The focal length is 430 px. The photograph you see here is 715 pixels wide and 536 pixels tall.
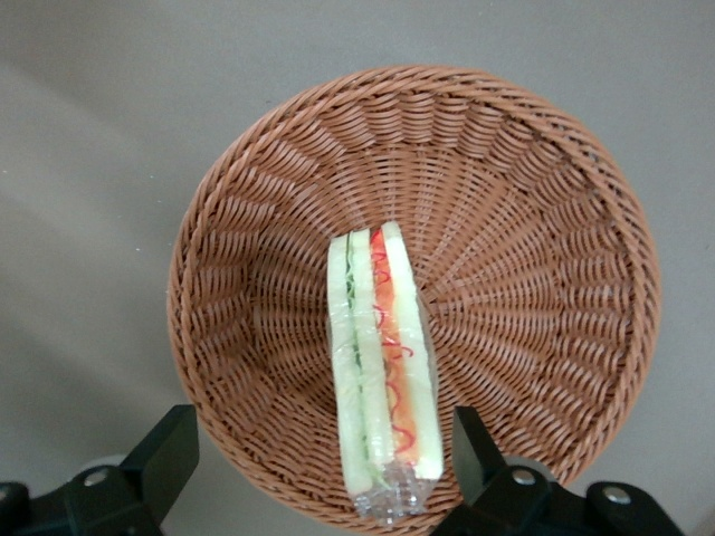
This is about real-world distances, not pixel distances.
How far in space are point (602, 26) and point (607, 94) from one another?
0.138 feet

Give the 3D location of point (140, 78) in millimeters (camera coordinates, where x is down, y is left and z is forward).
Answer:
(-130, 147, 287)

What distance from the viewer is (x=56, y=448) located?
337 millimetres

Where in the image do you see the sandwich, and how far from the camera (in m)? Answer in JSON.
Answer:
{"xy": [381, 370], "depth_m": 0.219}

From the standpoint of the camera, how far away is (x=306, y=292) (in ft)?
0.971

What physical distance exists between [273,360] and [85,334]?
5.64 inches

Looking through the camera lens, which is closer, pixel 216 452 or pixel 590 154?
pixel 590 154

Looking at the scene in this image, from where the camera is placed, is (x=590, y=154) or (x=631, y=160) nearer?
(x=590, y=154)

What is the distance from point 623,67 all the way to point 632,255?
0.131m

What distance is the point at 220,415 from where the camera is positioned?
27.8cm

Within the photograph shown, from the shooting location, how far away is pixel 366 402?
212mm

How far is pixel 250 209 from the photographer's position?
0.273 metres

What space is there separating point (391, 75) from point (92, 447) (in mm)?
348

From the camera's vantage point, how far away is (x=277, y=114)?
0.238 m

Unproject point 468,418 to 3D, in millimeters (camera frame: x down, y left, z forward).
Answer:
(45, -34, 134)

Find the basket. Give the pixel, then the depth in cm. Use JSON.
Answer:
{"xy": [222, 279], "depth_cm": 28.0}

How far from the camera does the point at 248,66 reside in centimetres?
28.5

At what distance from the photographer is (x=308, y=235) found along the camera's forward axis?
29.1 centimetres
